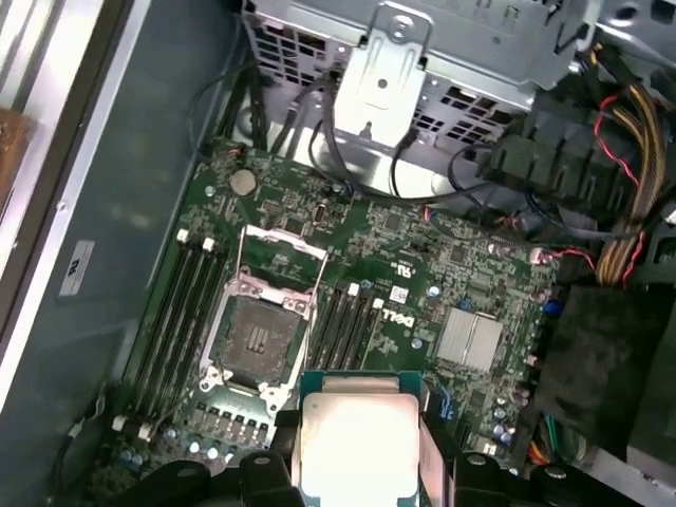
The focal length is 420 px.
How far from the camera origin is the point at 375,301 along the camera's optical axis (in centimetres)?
31.6

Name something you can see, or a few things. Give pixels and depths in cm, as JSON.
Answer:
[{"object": "cpu", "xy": [358, 445], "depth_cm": 15.0}, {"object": "socket", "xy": [259, 338], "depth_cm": 32.8}, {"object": "motherboard", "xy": [424, 238], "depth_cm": 34.0}]

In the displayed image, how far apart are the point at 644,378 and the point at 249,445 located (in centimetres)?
26.9

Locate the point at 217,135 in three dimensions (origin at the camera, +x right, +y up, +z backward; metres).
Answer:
(-0.095, 0.098, -0.336)

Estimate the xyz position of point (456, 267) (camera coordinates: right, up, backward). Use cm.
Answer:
(9.8, -0.8, -34.0)

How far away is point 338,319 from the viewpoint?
330 mm

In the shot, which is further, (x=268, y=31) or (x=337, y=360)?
(x=337, y=360)

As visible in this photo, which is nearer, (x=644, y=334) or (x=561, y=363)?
(x=644, y=334)

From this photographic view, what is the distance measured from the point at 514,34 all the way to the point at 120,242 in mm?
278

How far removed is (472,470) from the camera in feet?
0.344

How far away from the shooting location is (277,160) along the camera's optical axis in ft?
1.102

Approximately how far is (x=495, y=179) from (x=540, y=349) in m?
0.146

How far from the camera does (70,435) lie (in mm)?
277

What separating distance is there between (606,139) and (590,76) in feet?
0.139

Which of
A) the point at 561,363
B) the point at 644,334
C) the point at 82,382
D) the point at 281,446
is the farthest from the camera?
the point at 561,363

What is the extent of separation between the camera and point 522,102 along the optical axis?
0.265m

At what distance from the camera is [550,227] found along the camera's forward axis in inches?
13.27

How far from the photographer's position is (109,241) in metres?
0.240
